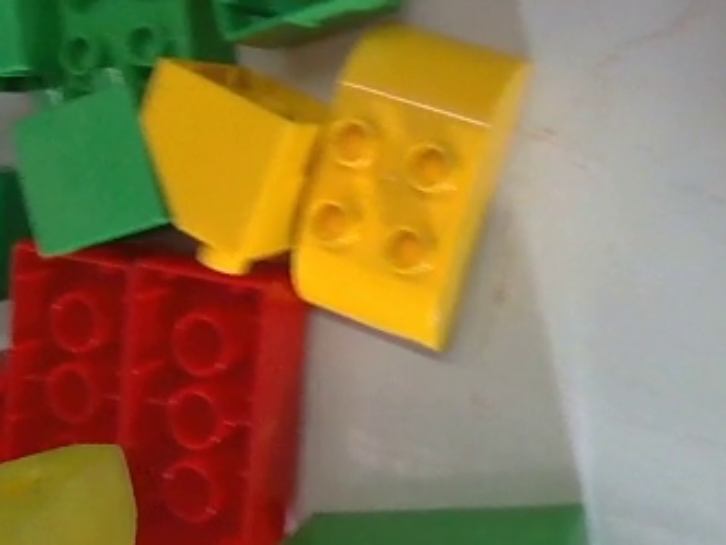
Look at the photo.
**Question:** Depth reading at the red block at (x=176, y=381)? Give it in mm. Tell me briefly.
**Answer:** About 192 mm.

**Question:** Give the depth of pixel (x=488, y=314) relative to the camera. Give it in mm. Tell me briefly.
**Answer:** The depth is 180 mm.

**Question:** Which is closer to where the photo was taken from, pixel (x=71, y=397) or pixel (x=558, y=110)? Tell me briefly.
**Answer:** Pixel (x=558, y=110) is in front.

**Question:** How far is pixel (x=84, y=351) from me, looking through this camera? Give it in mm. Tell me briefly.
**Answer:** Roughly 199 mm.

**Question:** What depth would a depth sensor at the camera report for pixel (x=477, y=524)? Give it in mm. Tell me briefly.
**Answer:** I'd estimate 180 mm.

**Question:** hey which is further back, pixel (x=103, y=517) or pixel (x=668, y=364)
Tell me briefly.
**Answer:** I'd go with pixel (x=668, y=364).

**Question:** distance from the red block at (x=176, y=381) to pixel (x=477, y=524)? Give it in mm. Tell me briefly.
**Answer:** 70 mm or so.

